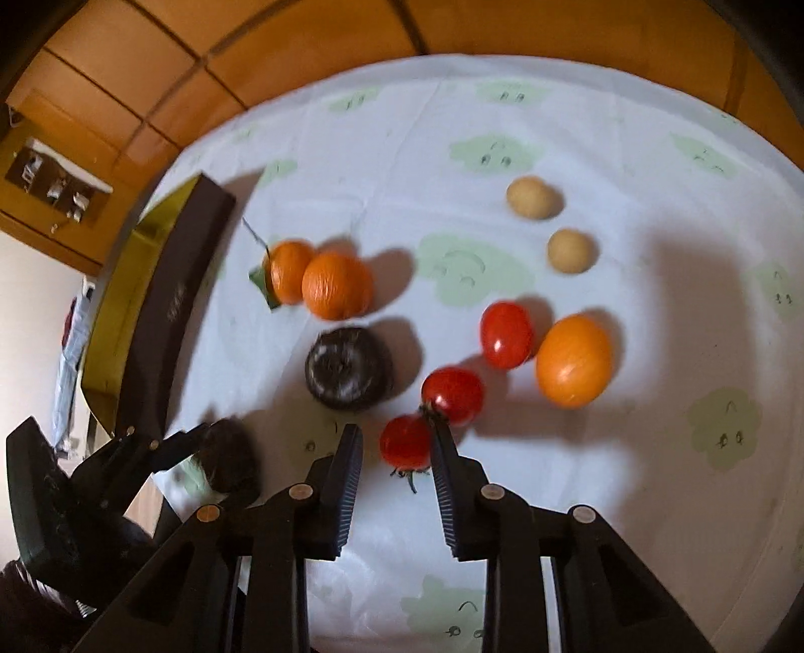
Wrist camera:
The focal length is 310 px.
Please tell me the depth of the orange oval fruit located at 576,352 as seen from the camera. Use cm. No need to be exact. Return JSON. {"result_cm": 11}
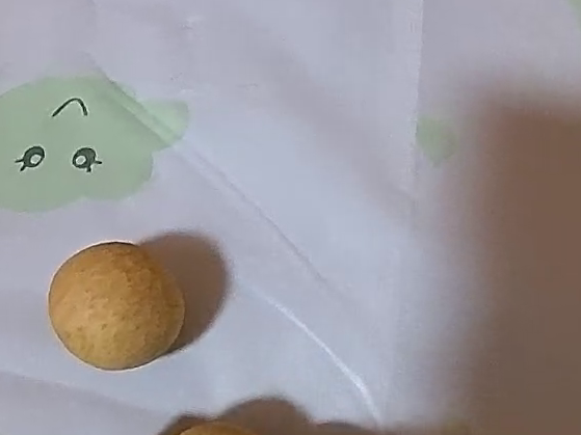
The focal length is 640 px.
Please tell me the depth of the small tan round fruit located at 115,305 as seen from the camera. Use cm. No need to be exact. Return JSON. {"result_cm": 12}
